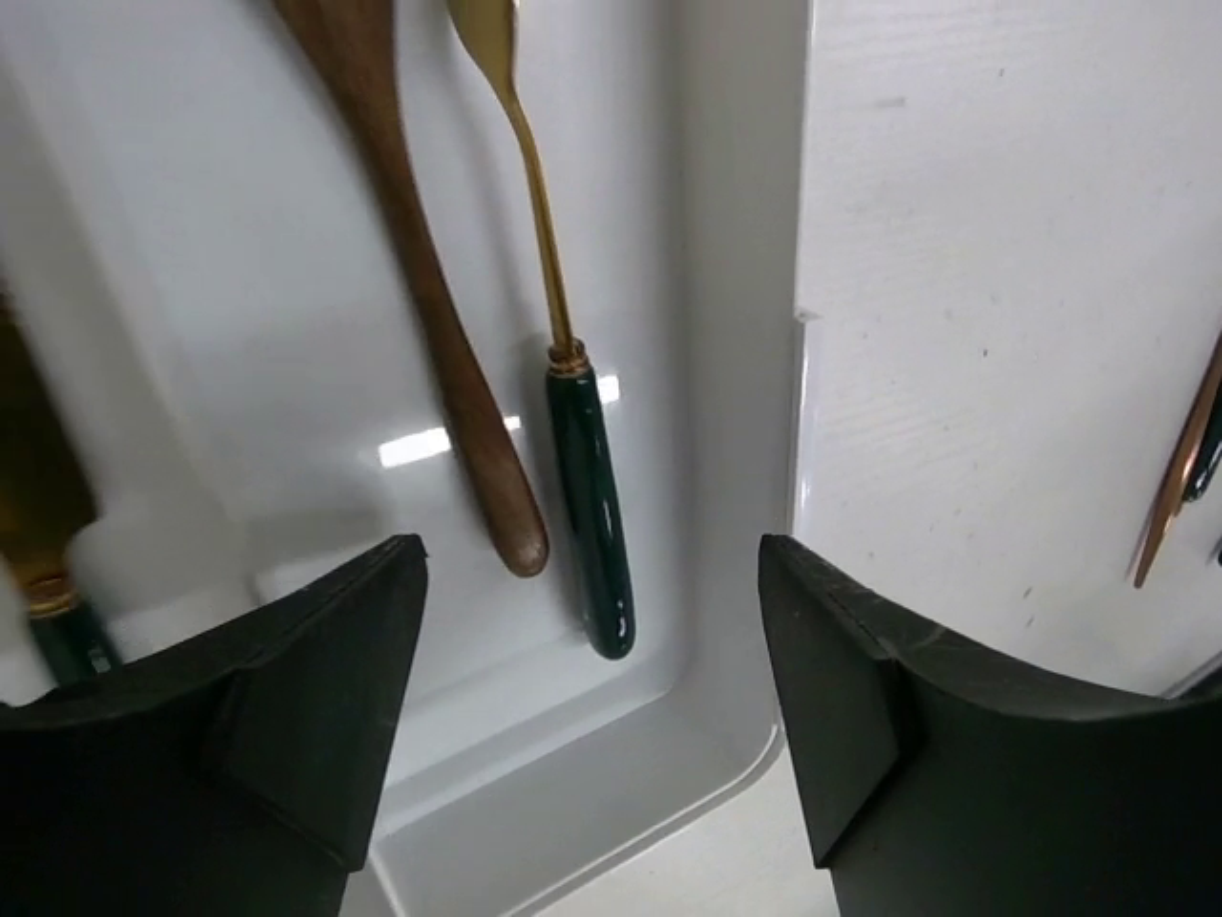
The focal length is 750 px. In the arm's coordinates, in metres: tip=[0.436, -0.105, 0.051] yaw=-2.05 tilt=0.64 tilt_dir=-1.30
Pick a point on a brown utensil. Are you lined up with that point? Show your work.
Brown utensil: pixel (432, 287)
Spot straight below the gripper: (544, 504)
Error right in the image ≈ -0.020 m
Error up in the image ≈ 0.051 m
Image right, in the arm's axes = (cos(yaw), sin(yaw)) = (cos(-2.05), sin(-2.05)) = (-0.461, -0.887)
Image up, in the arm's axes = (-sin(yaw), cos(yaw)) = (0.887, -0.461)
Move = error right × image right + error up × image up = -0.020 × (-0.461, -0.887) + 0.051 × (0.887, -0.461) = (0.054, -0.006) m
Target = tip + move = (0.436, -0.105) + (0.054, -0.006) = (0.490, -0.111) m
Length of the move = √(0.054² + (-0.006)²) = 0.054 m
Lined up (within 0.02 m)? 0.054 ≥ 0.02, so no
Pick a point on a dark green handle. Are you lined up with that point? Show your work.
Dark green handle: pixel (585, 480)
Spot straight below the gripper: (544, 504)
Error right in the image ≈ 0.008 m
Error up in the image ≈ 0.006 m
Image right, in the arm's axes = (cos(yaw), sin(yaw)) = (cos(-2.05), sin(-2.05)) = (-0.461, -0.887)
Image up, in the arm's axes = (-sin(yaw), cos(yaw)) = (0.887, -0.461)
Move = error right × image right + error up × image up = 0.008 × (-0.461, -0.887) + 0.006 × (0.887, -0.461) = (0.002, -0.010) m
Target = tip + move = (0.436, -0.105) + (0.002, -0.010) = (0.438, -0.115) m
Length of the move = √(0.002² + (-0.010)²) = 0.010 m
Lined up (within 0.02 m)? 0.010 < 0.02, so yes
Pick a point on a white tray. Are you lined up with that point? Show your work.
White tray: pixel (757, 381)
Spot straight below the gripper: (544, 504)
Error right in the image ≈ 0.042 m
Error up in the image ≈ 0.027 m
Image right, in the arm's axes = (cos(yaw), sin(yaw)) = (cos(-2.05), sin(-2.05)) = (-0.461, -0.887)
Image up, in the arm's axes = (-sin(yaw), cos(yaw)) = (0.887, -0.461)
Move = error right × image right + error up × image up = 0.042 × (-0.461, -0.887) + 0.027 × (0.887, -0.461) = (0.005, -0.050) m
Target = tip + move = (0.436, -0.105) + (0.005, -0.050) = (0.441, -0.155) m
Length of the move = √(0.005² + (-0.050)²) = 0.050 m
Lined up (within 0.02 m)? 0.050 ≥ 0.02, so no
